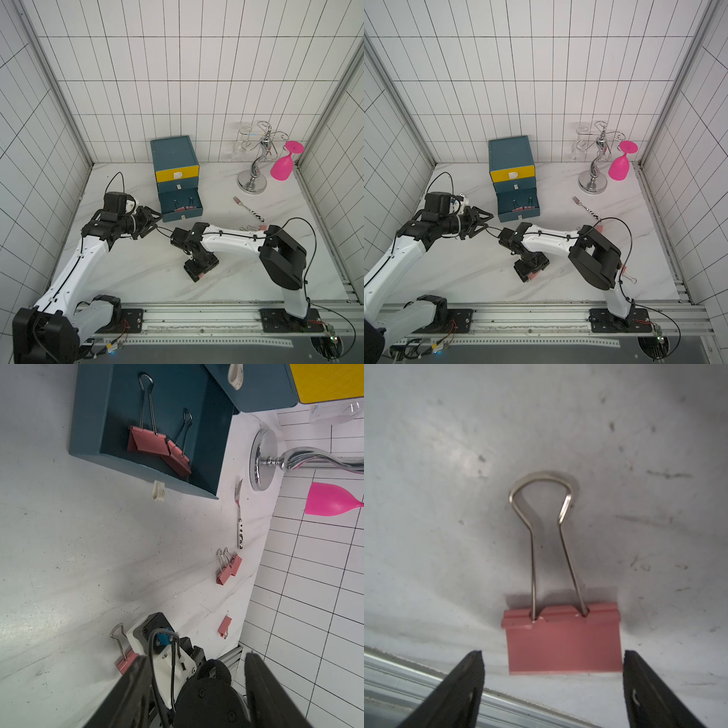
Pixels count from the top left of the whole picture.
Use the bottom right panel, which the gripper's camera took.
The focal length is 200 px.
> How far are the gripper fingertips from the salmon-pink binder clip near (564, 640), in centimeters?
roughly 1.2 centimeters
